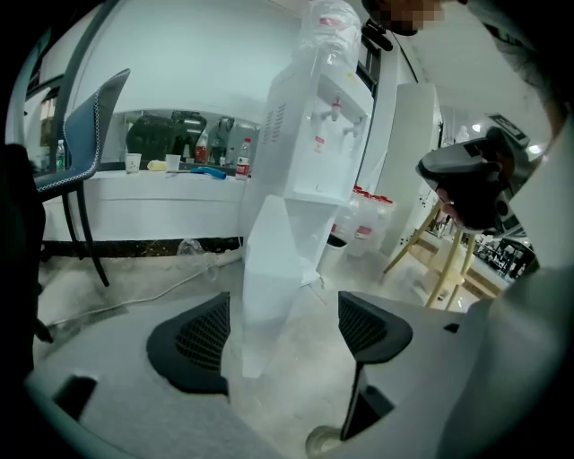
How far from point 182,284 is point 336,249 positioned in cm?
68.3

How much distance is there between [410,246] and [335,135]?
2.536ft

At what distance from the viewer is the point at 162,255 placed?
1.678 feet

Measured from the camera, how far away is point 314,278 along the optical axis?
24.00 inches

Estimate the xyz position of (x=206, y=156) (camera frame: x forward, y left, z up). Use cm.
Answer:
(110.2, 77.4, 68.4)

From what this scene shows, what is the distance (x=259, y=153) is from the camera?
1.483 feet

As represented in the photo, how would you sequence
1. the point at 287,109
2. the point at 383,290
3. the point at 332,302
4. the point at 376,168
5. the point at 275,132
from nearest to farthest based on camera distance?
1. the point at 287,109
2. the point at 275,132
3. the point at 332,302
4. the point at 383,290
5. the point at 376,168

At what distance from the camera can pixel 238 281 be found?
0.54 meters

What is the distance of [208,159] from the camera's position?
111.6cm

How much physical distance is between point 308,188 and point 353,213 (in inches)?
19.12

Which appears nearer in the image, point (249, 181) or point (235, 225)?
point (249, 181)

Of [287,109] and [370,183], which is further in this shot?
[370,183]

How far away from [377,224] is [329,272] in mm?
699

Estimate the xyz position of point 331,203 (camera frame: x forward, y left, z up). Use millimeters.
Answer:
(427, -143, 80)

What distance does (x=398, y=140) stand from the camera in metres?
0.97

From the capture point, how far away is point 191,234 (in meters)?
0.56

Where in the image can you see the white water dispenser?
[322, 108]

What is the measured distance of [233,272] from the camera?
1.911 ft
